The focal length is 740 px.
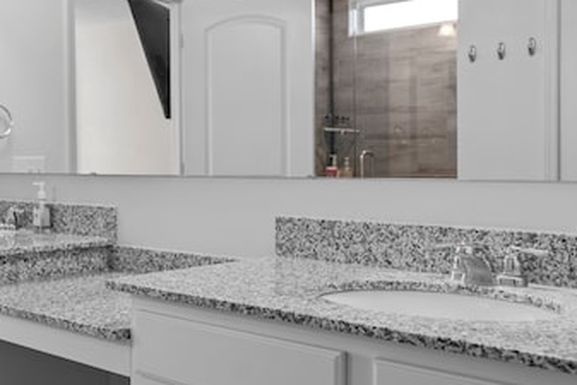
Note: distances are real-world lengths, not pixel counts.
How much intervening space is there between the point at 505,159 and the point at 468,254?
21 cm

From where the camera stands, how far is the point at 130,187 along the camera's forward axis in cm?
229

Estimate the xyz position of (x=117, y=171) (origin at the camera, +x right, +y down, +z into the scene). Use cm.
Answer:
(-54, -6, 230)

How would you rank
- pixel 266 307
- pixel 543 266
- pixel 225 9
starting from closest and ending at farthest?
pixel 266 307 → pixel 543 266 → pixel 225 9

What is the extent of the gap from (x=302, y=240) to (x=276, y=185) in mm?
175

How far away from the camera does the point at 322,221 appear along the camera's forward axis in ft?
6.04

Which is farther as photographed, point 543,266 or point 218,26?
point 218,26

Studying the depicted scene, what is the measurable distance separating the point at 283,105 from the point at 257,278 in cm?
53

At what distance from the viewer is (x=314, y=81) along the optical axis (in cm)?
182

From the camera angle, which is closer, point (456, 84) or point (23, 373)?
point (456, 84)

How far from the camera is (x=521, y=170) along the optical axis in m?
1.56

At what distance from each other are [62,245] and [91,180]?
0.34 m

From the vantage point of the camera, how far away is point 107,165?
2.33 metres

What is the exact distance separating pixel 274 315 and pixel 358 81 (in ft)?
2.41

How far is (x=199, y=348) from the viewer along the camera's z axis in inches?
52.0

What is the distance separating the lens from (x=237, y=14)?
6.48 feet

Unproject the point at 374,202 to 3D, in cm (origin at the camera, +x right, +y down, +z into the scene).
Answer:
(20, 2, 179)

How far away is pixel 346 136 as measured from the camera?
5.87 feet

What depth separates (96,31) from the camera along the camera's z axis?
2.33 meters

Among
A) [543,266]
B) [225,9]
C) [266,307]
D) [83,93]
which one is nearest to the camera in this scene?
[266,307]

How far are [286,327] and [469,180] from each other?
622 millimetres

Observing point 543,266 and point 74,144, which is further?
point 74,144

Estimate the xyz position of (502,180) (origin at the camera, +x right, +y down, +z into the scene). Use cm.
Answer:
(44, -2, 159)
